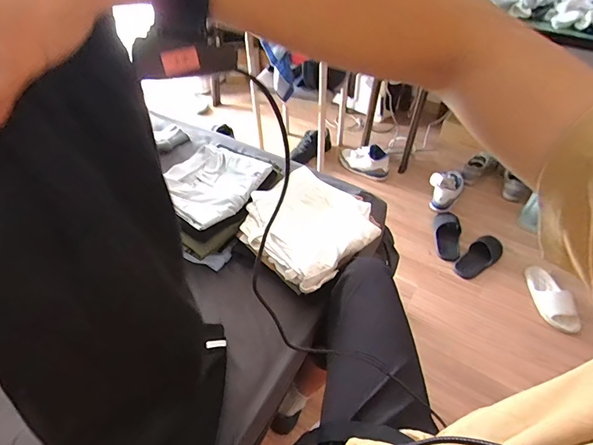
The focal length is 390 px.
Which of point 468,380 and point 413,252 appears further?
point 413,252

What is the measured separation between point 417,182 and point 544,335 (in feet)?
2.71

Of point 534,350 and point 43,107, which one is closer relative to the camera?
point 43,107

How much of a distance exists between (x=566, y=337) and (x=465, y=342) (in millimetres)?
329

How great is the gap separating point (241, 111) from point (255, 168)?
1.56 meters

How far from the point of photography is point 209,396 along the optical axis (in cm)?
67.9

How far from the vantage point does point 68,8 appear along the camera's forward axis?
0.23 metres

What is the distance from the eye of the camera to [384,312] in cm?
77.3

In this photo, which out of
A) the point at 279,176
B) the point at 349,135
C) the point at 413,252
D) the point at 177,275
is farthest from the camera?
the point at 349,135

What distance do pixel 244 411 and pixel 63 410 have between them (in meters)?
0.47

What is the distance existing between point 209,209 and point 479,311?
3.317ft

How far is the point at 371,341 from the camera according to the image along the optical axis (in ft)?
2.48

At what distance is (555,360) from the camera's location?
1213 millimetres

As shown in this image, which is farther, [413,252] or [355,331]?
[413,252]

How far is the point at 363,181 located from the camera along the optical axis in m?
1.84

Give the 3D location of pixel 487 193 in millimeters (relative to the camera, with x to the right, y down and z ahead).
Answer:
(764, -116, 1550)

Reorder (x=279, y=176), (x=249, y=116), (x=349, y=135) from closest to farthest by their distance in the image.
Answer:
(x=279, y=176) < (x=349, y=135) < (x=249, y=116)

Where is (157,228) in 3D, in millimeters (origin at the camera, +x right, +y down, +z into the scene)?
(-143, 6, 397)

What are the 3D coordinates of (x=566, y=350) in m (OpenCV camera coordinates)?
(0.869, 0.411, 1.241)

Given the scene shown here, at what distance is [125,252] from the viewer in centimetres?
36.0

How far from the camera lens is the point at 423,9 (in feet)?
0.88

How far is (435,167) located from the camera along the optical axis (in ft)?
6.19

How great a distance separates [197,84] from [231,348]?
198.7 centimetres
